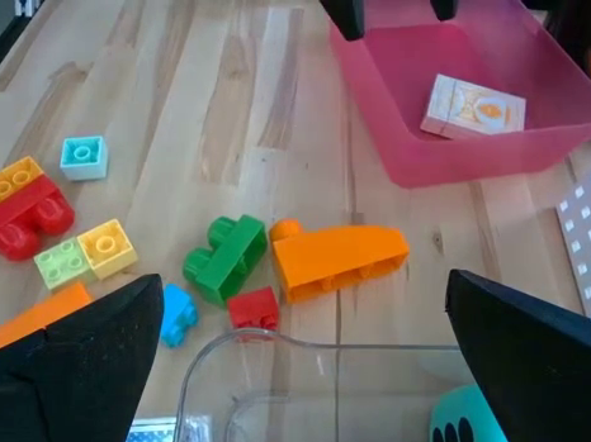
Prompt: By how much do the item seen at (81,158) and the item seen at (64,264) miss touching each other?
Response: 6.8 cm

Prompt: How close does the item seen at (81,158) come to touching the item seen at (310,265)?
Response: 15.6 cm

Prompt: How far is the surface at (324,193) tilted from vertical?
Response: 90°

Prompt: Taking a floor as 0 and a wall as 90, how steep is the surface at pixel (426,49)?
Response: 0°

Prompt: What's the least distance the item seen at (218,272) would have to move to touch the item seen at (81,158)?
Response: 11.5 cm

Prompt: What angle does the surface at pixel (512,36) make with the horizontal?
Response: 90°

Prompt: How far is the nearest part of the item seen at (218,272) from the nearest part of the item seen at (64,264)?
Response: 6.6 cm

